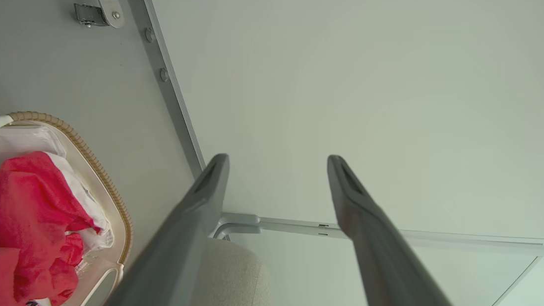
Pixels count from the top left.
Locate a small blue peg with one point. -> Not in this picture.
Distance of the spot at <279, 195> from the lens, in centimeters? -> 84.9 cm.
